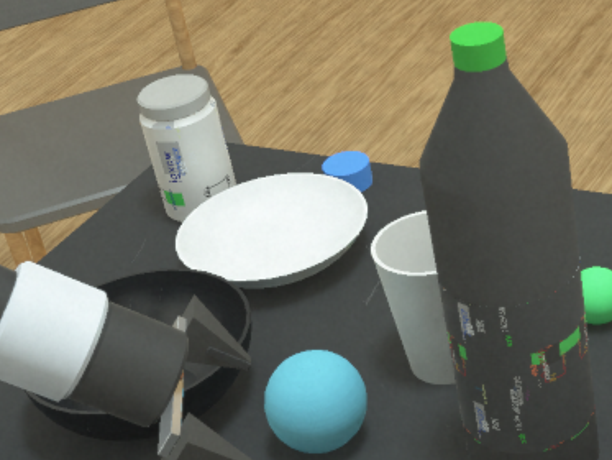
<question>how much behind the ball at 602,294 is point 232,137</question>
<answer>143 centimetres</answer>
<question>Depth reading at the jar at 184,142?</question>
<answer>122 centimetres</answer>
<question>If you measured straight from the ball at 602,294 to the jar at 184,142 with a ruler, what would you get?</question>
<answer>40 centimetres</answer>
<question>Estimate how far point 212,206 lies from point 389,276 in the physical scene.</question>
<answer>31 centimetres</answer>
